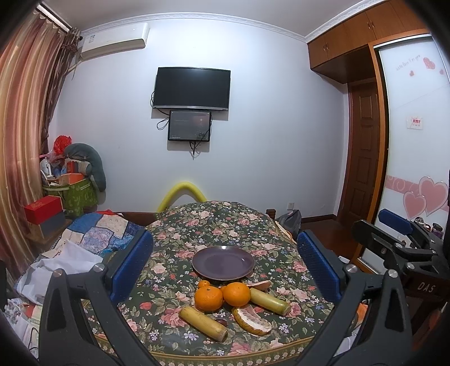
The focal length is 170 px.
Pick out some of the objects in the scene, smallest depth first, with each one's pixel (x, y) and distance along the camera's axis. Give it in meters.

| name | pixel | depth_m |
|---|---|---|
| sugarcane piece | [213, 329] | 0.232 |
| orange fruit | [208, 298] | 0.309 |
| orange fruit | [236, 294] | 0.314 |
| sugarcane piece | [265, 300] | 0.324 |
| orange fruit | [204, 283] | 0.382 |
| purple plate | [224, 263] | 0.502 |
| patchwork quilt | [101, 234] | 0.789 |
| wall-mounted television | [196, 88] | 1.461 |
| small black monitor | [188, 125] | 1.517 |
| yellow foam tube | [198, 195] | 1.733 |

